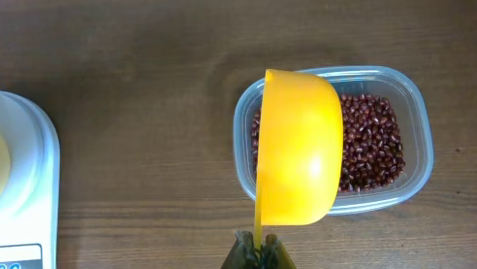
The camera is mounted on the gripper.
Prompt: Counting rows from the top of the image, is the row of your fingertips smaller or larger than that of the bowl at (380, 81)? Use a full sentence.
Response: The row number is larger for the fingertips.

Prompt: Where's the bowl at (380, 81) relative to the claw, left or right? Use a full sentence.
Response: To line up with the bowl at (380, 81), the gripper must shift right.

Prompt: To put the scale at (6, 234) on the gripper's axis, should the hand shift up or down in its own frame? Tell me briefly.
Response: Shift down.

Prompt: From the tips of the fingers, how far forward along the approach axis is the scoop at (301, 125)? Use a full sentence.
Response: The scoop at (301, 125) lies ahead of the gripper tips, along the gripper axis, by 1.6 centimetres.

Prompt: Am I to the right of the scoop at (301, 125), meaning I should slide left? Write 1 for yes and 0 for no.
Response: 0

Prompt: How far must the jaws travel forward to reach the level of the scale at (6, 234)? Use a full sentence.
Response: Along the tool axis, the scale at (6, 234) sits beyond the tool tip by 16.5 centimetres.

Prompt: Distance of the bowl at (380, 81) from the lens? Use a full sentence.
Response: The camera is separated from the bowl at (380, 81) by 27.2 centimetres.

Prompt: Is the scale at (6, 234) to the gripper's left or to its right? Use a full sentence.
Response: Compared with the jaws, the scale at (6, 234) is off to the left.

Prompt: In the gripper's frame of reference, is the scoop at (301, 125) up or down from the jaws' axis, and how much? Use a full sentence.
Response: The vertical component of the scoop at (301, 125)'s offset from the gripper axis, in the wrist image, is 3.3 centimetres up.

